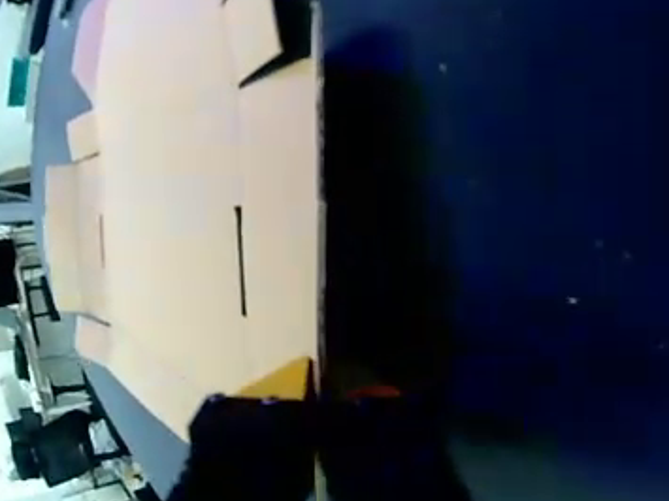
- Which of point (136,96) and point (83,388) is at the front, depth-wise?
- Point (136,96)
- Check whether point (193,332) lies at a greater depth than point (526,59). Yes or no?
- Yes
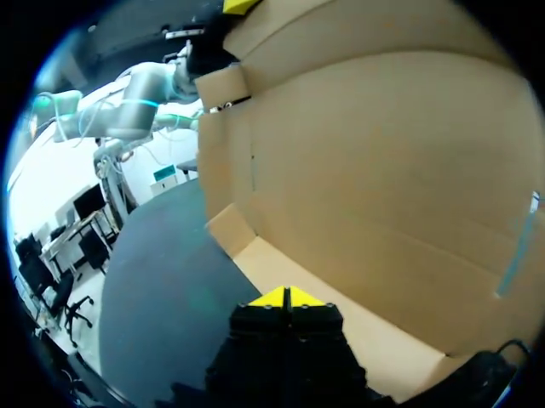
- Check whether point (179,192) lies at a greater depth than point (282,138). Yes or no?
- Yes
